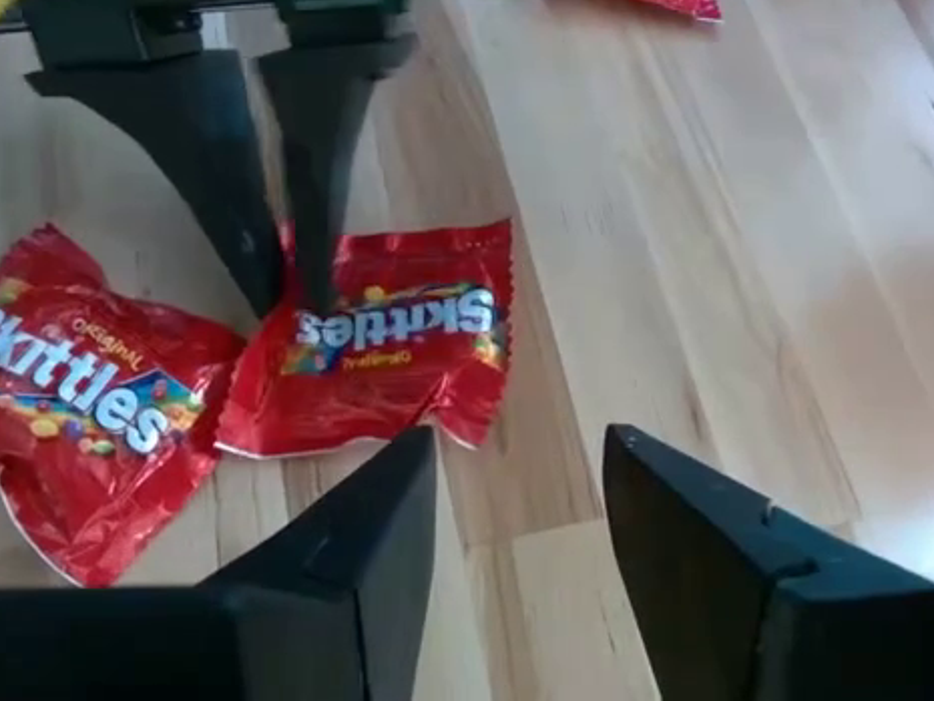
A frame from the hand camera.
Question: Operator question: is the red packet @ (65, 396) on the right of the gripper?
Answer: No.

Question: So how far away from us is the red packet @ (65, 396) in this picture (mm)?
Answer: 155 millimeters.

